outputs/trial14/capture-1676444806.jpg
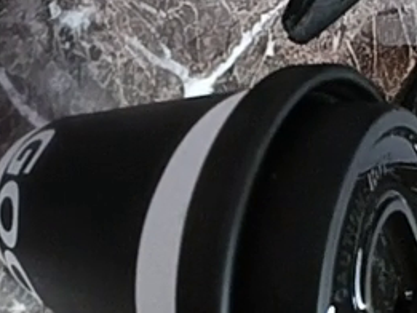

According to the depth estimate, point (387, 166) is ten centimetres from the camera.
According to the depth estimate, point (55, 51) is nineteen centimetres from the camera.
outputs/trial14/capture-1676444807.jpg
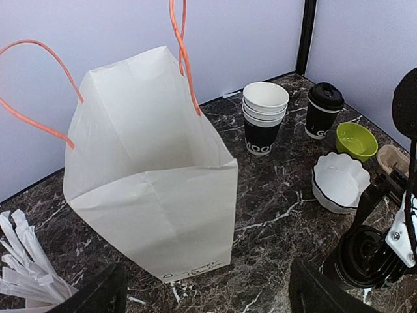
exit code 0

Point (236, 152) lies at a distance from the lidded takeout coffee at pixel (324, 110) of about twenty-two centimetres.
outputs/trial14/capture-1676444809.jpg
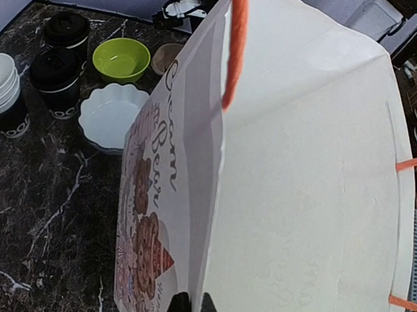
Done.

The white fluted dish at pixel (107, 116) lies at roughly forty-six centimetres from the camera.
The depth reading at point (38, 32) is fifty-two centimetres.
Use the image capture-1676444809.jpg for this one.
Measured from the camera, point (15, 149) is thirty-nine centimetres away.
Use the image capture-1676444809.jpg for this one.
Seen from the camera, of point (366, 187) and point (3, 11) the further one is point (3, 11).
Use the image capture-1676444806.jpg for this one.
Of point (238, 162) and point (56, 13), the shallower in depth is point (238, 162).
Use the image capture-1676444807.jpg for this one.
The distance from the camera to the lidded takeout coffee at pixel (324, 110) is forty-three centimetres.
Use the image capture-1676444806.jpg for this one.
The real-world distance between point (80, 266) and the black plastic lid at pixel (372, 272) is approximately six centimetres.
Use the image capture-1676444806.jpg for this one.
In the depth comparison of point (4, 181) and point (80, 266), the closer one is point (80, 266).
